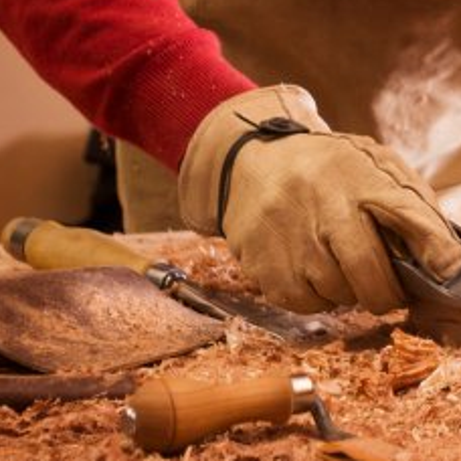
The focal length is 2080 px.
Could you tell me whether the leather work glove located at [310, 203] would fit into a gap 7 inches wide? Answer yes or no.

Yes

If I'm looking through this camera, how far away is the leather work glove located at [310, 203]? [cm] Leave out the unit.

119.2

